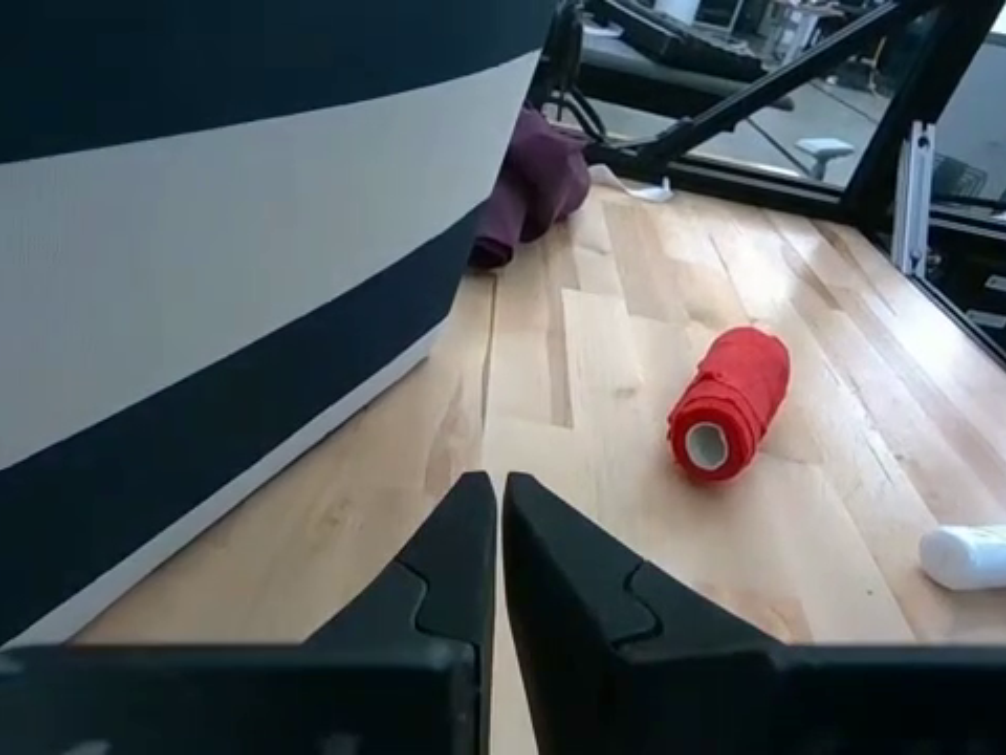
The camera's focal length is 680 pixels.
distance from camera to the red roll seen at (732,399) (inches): 12.1
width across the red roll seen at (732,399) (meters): 0.040
